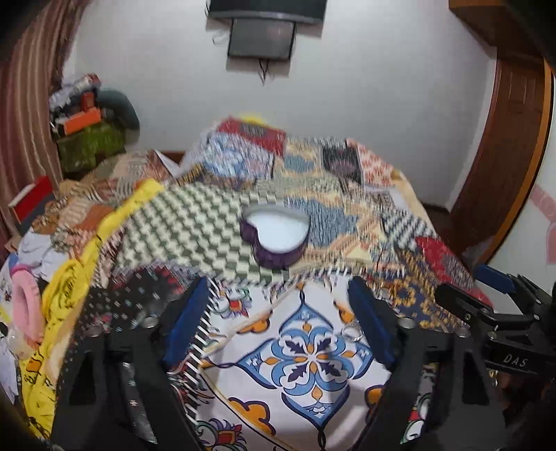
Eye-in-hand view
depth from camera for pixel 244,397
Report lengths in centimetres.
11.5
Find the depth of pixel 172,224. Report lengths in centimetres.
27.8
Hey, which is nearer the camera, pixel 365,377 or pixel 202,238?
pixel 365,377
What's the depth of pixel 153,334 in this frame? Report lengths in centimetres.
6.3
Could you estimate how much farther pixel 391,127 is from the camera than pixel 252,275? Report lengths in centimetres.
111.0
how far away is pixel 244,397 from pixel 252,275
Report lengths in centimetres.
15.0
Could you work out the distance between pixel 391,127 and pixel 172,224? Report lengths in centimetres.
166.5
